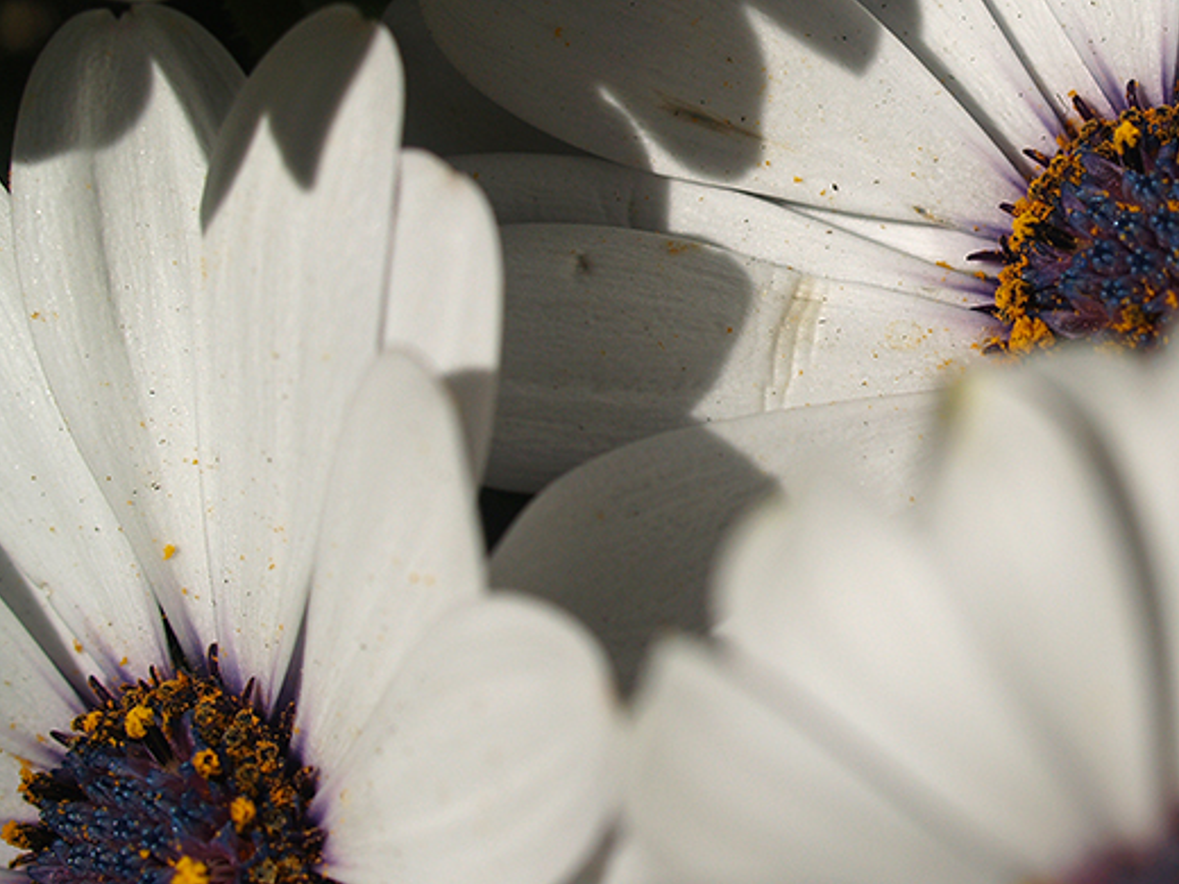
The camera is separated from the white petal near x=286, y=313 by 107 millimetres.
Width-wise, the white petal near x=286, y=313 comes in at 8 millimetres.
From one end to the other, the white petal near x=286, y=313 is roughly 29 millimetres.
